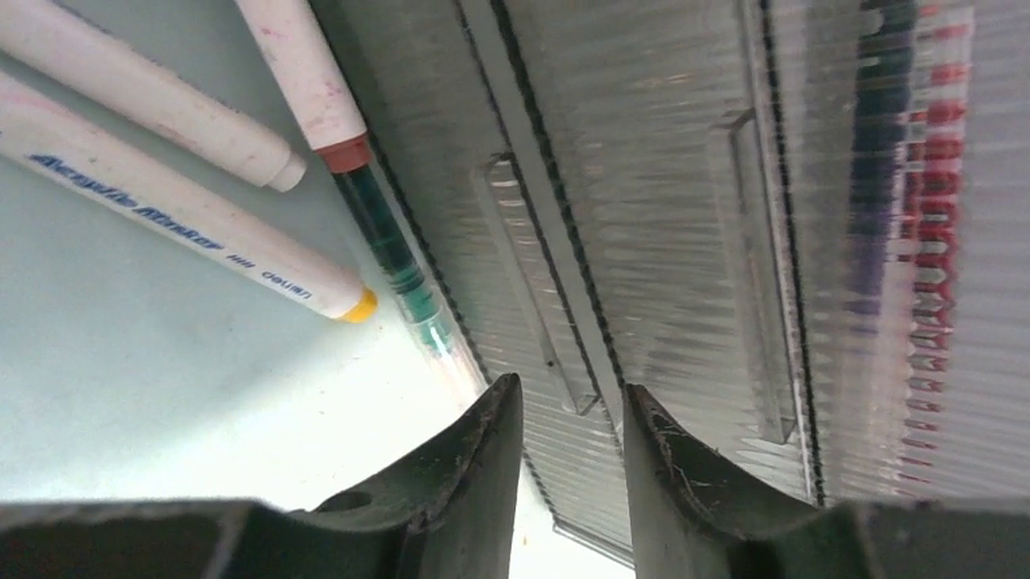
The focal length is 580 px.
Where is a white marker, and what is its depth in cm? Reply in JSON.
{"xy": [53, 142], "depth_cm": 10.0}
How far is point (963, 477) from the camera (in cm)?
11.6
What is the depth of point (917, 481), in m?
0.12
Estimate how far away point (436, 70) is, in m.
0.13
